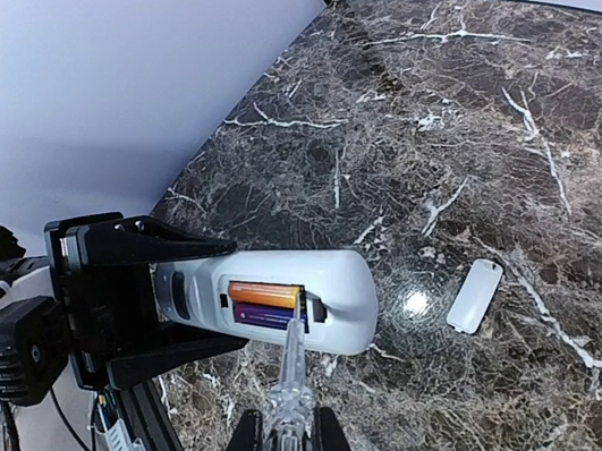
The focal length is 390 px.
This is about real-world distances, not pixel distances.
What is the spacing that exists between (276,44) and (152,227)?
0.64 meters

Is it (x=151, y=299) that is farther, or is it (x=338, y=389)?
(x=338, y=389)

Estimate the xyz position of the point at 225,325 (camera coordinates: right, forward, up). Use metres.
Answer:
(-0.039, 0.192, -0.051)

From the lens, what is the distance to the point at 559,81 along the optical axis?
0.33m

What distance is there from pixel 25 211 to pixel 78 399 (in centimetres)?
34.7

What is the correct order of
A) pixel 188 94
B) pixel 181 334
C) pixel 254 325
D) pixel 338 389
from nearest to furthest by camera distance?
pixel 254 325, pixel 181 334, pixel 338 389, pixel 188 94

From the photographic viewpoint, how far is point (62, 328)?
0.15 m

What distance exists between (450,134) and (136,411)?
20.18 inches

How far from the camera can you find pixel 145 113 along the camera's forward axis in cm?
65.0

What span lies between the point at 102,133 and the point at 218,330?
0.56 metres

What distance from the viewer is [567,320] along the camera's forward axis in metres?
0.24

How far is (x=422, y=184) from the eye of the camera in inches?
14.82

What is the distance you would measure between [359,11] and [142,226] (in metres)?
0.59

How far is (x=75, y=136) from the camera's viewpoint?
59.0 centimetres

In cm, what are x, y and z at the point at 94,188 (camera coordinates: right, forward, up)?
(-38.0, 64.7, 6.9)

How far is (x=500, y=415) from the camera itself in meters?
0.23

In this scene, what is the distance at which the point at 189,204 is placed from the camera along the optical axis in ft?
2.01

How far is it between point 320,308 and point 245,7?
699 mm

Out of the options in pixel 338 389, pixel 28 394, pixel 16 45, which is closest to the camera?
pixel 28 394

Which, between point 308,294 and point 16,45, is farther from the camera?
point 16,45

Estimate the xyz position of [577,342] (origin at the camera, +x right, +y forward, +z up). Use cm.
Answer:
(20.2, 22.6, -8.4)

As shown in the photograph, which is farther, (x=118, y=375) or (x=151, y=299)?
(x=151, y=299)

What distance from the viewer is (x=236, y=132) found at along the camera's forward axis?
64.0 centimetres
